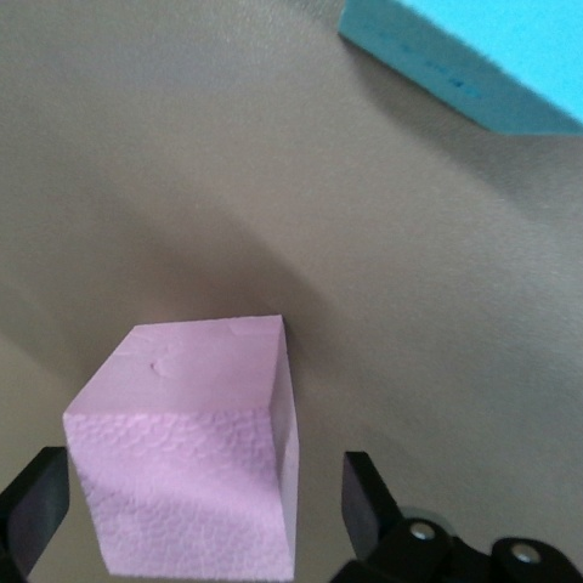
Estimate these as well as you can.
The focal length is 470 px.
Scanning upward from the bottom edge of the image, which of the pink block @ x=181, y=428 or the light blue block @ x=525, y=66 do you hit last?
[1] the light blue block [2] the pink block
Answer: 1
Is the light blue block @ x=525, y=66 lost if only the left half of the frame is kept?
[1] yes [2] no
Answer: 1
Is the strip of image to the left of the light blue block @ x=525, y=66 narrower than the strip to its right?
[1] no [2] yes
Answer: 1
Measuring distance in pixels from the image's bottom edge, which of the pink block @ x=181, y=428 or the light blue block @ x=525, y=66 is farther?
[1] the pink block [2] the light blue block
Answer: 2
